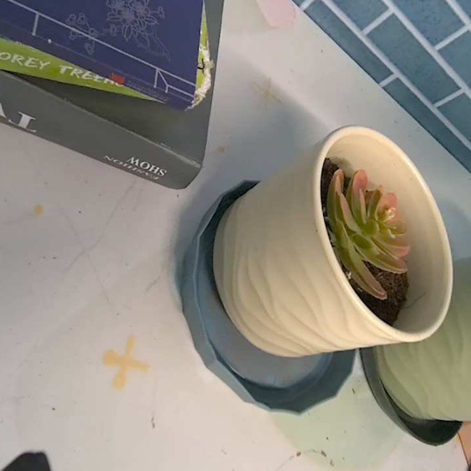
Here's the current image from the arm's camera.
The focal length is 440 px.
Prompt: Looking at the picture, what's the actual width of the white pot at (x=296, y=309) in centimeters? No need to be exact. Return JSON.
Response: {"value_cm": 13}

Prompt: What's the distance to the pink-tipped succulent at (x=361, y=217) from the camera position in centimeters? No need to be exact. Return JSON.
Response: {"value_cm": 22}

